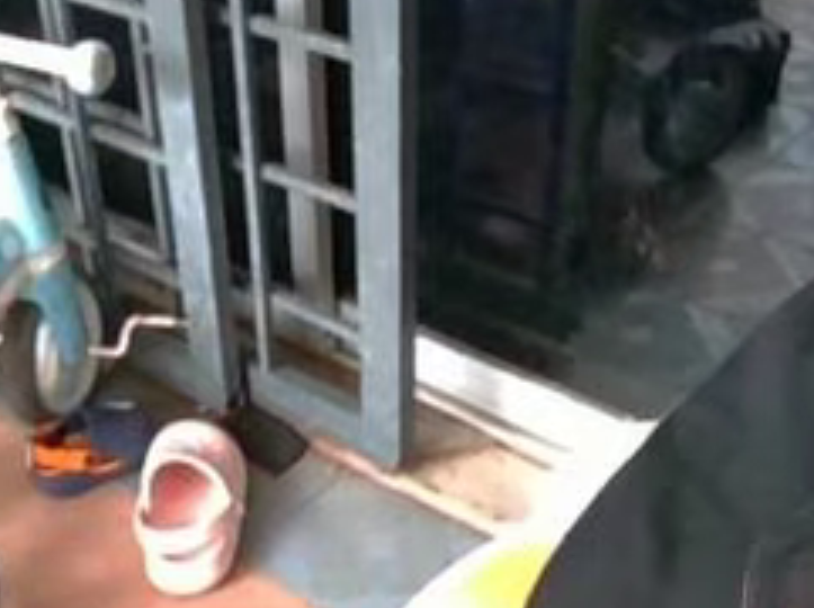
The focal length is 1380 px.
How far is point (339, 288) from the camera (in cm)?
120.5
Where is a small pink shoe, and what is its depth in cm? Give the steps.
Pixel: (190, 508)
Endpoints: (176, 592), (204, 425)
Size in the image = √((204 - 176)² + (592 - 425)²) = 169 px
True size ≈ 14.7 cm
Depth = focal length · true size / size in the image = 1380 · 14.7 / 169 = 120.0 cm
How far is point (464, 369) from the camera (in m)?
1.24
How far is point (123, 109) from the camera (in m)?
1.24
